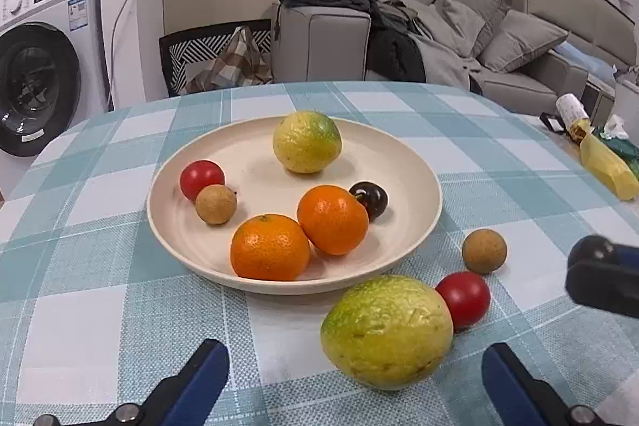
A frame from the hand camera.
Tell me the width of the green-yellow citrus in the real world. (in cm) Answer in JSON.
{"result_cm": 4.6}

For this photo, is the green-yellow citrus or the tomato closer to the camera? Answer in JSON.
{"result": "green-yellow citrus"}

